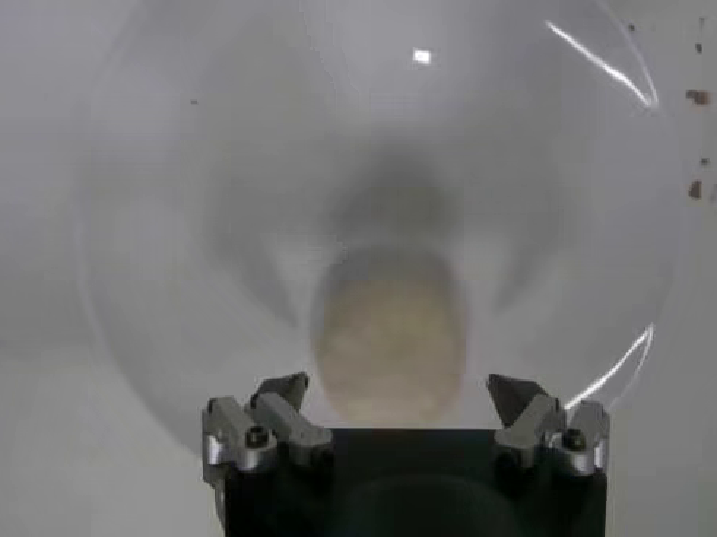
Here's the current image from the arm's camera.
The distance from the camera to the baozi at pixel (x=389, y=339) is 26.2 centimeters.
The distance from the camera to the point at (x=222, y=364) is 25.9 centimeters.
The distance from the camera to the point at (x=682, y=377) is 27.6 centimeters.
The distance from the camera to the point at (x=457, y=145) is 26.2 centimeters.
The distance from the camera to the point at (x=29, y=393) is 25.7 centimeters.
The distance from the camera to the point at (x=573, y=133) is 26.0 centimeters.
